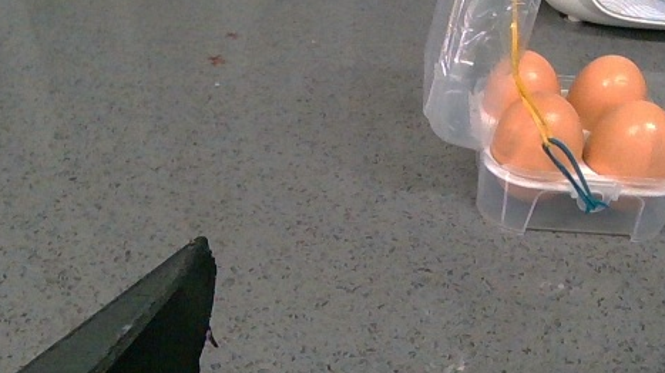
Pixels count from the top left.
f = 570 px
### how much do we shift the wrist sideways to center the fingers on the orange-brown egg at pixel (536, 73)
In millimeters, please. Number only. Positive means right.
+61

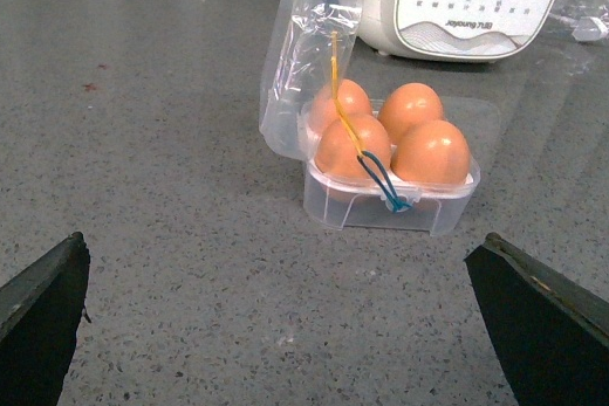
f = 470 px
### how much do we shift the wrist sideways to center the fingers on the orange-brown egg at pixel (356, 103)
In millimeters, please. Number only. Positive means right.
+63

